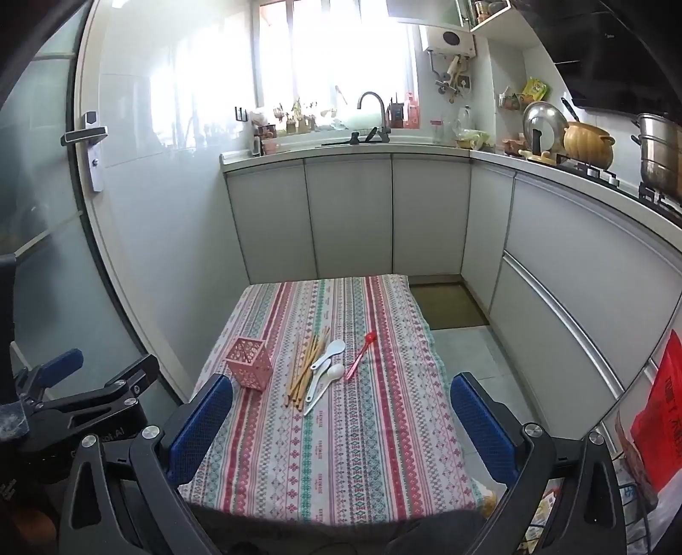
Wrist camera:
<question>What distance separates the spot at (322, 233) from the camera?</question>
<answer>It's about 1301 mm away.</answer>
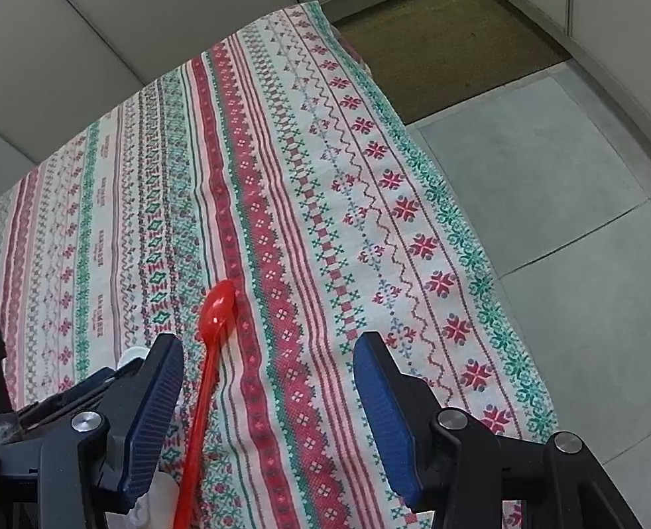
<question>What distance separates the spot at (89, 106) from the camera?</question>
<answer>It's about 818 mm away.</answer>
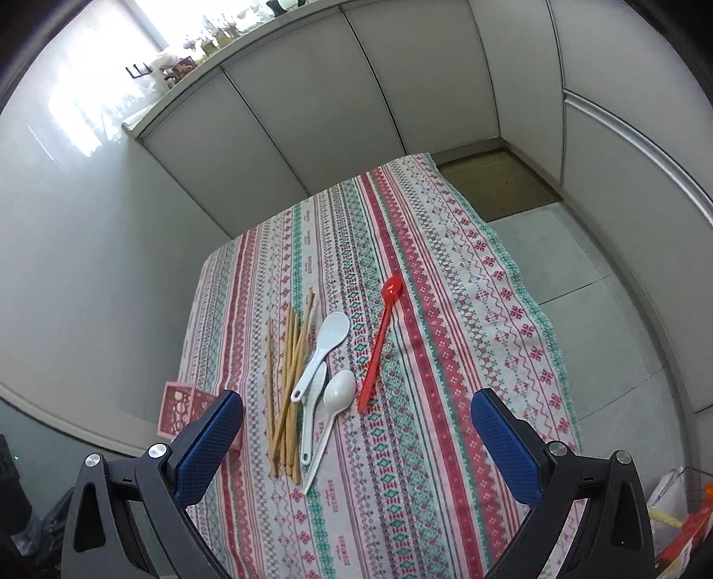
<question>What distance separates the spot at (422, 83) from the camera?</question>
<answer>It's about 644 mm away.</answer>
